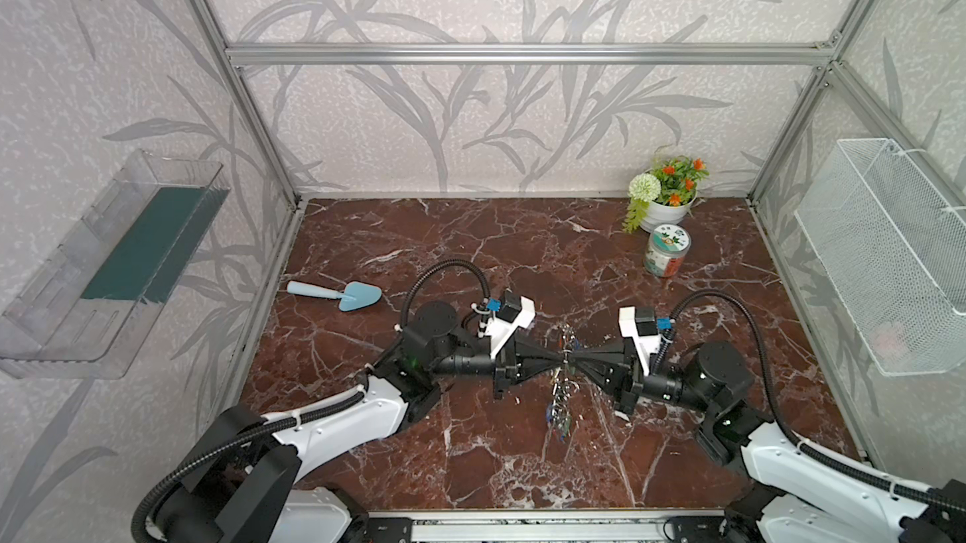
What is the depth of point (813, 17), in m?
0.939
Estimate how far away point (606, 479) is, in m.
0.816
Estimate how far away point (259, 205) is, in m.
1.150
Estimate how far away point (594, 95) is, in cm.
107.4
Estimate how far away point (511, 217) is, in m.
1.199
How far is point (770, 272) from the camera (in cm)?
109.7
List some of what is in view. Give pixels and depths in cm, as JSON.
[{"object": "potted artificial flower plant", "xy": [664, 194], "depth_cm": 106.2}, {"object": "small printed jar", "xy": [667, 244], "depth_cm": 103.5}, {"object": "white wire mesh basket", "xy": [908, 301], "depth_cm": 79.8}]
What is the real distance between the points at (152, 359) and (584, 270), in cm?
82.4
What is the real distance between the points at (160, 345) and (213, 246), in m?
0.222
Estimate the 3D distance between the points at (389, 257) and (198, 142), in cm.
43.4
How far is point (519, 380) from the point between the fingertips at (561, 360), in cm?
6.7
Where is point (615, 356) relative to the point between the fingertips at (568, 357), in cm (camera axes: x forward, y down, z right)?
-3.2, -0.9, 6.0
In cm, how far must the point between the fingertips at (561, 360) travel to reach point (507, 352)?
9.1
